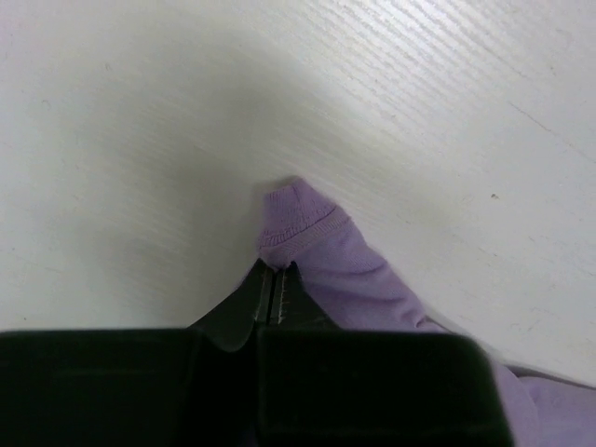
Query: how much farther is pixel (304,217) compared to pixel (295,33)
(in mm) Format: JSON
Result: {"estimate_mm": 26}
Query: how much farther is pixel (181,314) compared to pixel (490,159)
(in mm) Format: JSON
Result: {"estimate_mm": 28}
Query: Is pixel (274,224) out past 200 mm from the camera? Format: JSON
Result: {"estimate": false}
Query: Need depth of pixel (262,250) from the camera. (in mm) Format: JSON
Result: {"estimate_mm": 147}
Query: How far away does pixel (453,307) sit from the point where this was shot? (in mm) Format: JSON
Result: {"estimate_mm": 164}
